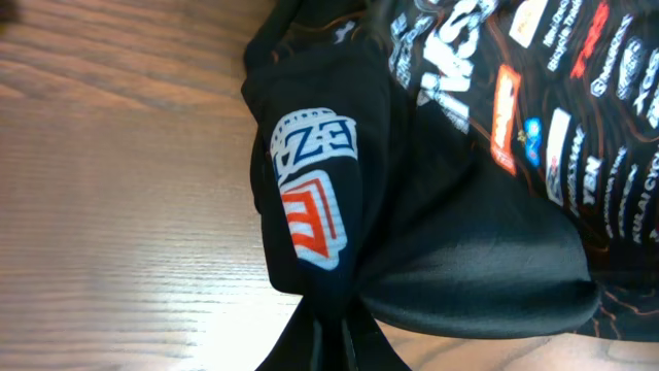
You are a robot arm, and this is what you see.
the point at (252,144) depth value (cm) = 25.2
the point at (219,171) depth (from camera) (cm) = 24.7
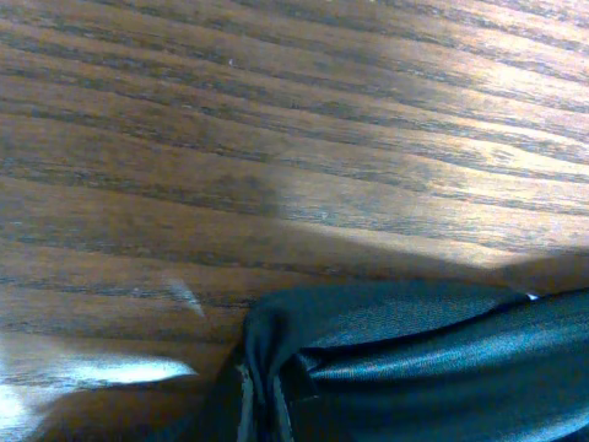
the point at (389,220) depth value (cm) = 9.9
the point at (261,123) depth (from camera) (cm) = 8.1
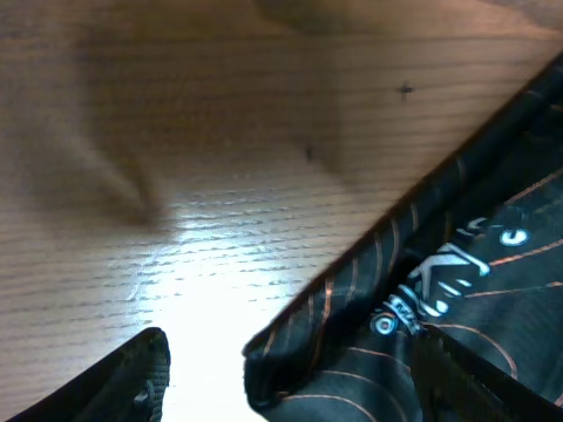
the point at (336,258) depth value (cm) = 13.9
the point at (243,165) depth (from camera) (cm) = 12.3
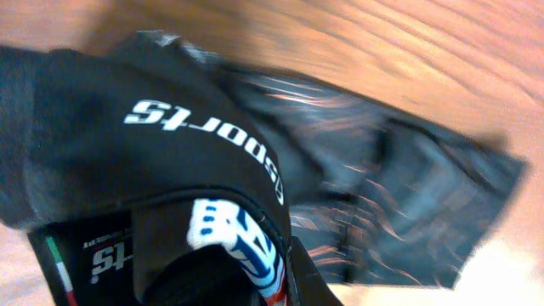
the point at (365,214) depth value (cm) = 26.5
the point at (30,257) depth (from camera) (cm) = 19.6
